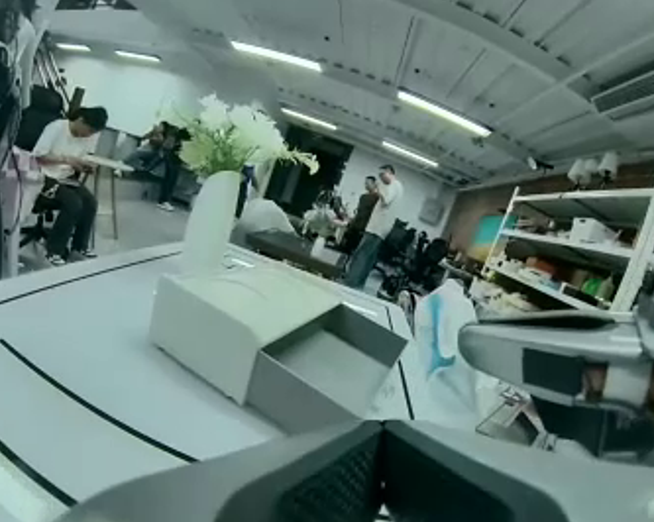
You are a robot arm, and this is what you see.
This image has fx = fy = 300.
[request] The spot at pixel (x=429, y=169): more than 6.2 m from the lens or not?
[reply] No
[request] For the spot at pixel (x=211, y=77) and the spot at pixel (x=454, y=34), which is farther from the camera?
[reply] The spot at pixel (x=211, y=77), it's more distant.
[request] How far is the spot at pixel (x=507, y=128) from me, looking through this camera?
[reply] 3.28 m or so.
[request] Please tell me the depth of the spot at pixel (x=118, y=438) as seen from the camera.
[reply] About 0.18 m.
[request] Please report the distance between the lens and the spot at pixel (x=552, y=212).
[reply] I'd estimate 2.60 m.
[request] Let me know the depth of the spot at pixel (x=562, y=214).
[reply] It's about 2.48 m away.
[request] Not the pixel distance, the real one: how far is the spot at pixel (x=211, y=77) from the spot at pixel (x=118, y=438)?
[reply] Somewhere around 5.75 m.
